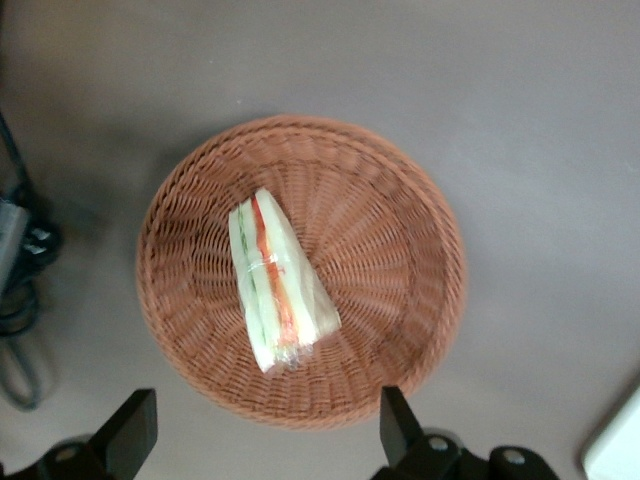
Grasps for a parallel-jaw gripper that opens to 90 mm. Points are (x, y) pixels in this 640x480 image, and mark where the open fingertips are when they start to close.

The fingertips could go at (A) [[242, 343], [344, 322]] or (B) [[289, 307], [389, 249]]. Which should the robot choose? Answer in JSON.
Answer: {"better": "A", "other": "finger_hits_object"}

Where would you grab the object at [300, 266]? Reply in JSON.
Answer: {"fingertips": [[233, 330], [331, 295]]}

